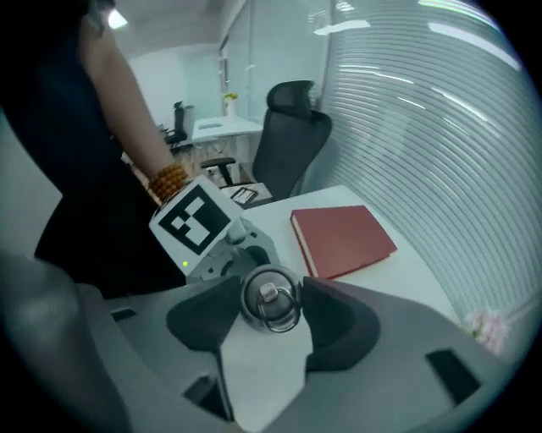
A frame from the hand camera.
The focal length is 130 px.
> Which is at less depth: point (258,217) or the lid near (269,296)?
lid near (269,296)
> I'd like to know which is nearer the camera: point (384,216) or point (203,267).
point (203,267)
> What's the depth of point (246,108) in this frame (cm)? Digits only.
124.7
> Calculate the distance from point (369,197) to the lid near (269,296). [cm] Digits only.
53.1
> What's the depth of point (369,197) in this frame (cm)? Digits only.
42.6
